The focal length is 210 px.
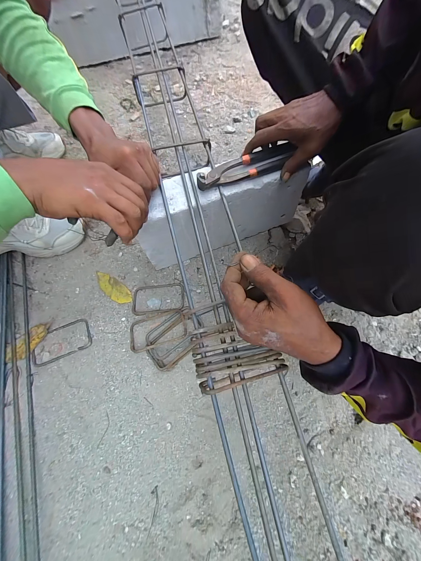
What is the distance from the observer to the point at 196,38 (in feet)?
2.73

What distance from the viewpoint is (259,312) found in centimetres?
20.6

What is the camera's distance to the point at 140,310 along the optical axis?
49.8 centimetres

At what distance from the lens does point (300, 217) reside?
657 millimetres

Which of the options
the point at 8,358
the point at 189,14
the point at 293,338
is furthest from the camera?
the point at 189,14

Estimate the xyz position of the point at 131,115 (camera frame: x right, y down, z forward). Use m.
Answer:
(-0.266, -0.558, 0.725)

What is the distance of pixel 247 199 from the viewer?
41.0 cm

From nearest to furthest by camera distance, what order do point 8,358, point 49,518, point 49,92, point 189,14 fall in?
point 49,92 → point 49,518 → point 8,358 → point 189,14

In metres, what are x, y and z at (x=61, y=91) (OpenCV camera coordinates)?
(-0.214, -0.273, 0.310)

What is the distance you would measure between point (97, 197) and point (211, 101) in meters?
0.75

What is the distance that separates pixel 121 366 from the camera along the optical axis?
1.458 feet

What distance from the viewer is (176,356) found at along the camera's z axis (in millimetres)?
446

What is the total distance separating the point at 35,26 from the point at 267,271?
49.1 cm

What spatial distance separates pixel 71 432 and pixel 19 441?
0.308 feet

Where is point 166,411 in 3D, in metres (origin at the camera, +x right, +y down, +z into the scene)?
(-0.086, 0.254, 0.416)

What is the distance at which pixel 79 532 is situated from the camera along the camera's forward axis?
1.172ft

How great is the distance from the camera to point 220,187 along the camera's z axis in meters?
0.37

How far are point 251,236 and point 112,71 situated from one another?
2.835 ft

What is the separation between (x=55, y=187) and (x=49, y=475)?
48.6cm

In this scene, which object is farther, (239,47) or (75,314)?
(239,47)

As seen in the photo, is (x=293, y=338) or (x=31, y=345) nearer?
(x=293, y=338)

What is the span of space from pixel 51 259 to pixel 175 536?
0.62 meters

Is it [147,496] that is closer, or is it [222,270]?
[147,496]
